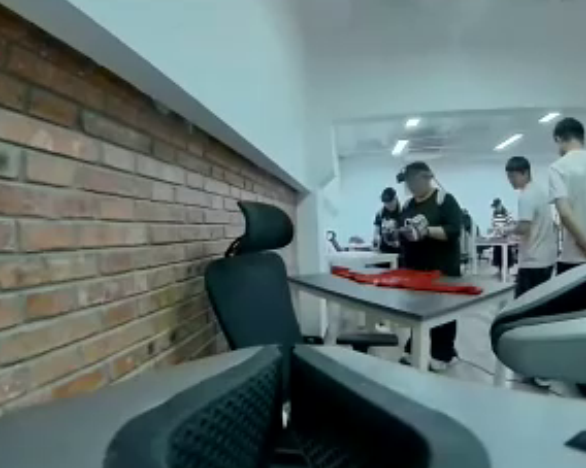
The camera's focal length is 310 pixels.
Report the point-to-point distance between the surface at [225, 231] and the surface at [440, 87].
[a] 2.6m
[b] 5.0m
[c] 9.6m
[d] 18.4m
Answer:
[a]
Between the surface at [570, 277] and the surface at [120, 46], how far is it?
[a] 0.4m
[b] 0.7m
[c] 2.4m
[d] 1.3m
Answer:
[b]
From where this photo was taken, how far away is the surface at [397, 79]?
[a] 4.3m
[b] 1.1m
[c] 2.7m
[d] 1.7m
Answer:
[c]
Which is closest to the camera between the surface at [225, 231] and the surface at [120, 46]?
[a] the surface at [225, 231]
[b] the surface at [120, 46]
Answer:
[b]
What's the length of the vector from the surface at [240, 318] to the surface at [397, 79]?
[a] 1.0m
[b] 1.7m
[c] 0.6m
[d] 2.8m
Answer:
[d]
